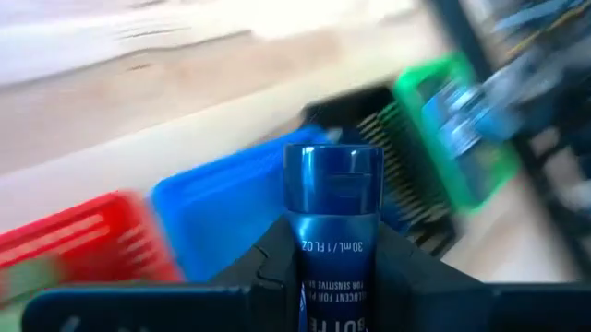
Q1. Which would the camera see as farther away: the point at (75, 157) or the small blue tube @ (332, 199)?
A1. the point at (75, 157)

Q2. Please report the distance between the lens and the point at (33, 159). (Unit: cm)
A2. approximately 17.4 centimetres

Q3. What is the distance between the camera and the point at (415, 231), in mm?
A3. approximately 280 millimetres

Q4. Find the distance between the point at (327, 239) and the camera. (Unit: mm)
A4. approximately 75 millimetres

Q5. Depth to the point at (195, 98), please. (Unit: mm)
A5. approximately 230 millimetres

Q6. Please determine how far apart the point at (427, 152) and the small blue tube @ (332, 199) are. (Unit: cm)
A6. approximately 23.0 centimetres

